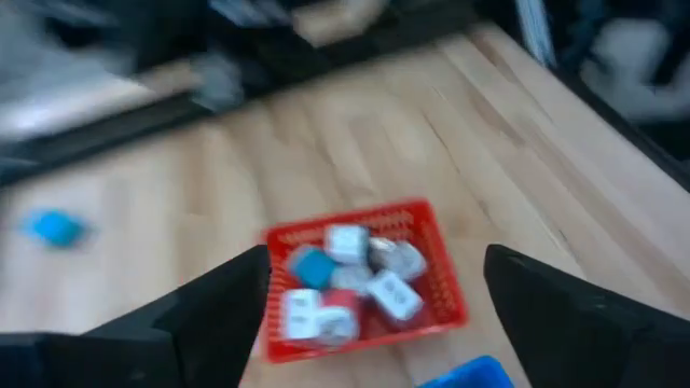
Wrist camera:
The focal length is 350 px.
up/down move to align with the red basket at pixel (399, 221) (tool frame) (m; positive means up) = -0.07
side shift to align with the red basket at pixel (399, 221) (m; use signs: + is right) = 0.03
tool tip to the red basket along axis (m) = 0.19
